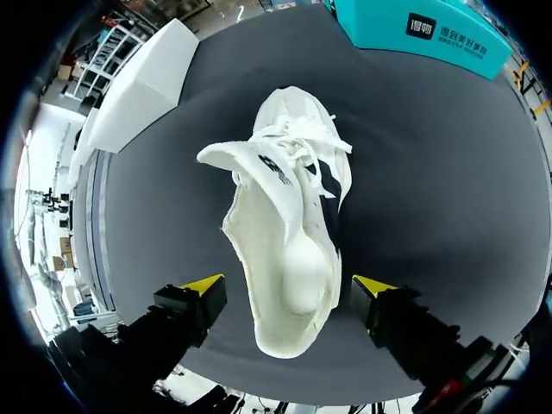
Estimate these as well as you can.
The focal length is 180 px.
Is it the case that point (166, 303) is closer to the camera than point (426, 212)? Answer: Yes.
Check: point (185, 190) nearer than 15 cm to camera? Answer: No.
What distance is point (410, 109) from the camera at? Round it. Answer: About 19 cm.
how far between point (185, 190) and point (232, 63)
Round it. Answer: About 28 cm.
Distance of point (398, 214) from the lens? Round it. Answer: About 19 cm.
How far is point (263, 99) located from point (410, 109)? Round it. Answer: About 23 cm.
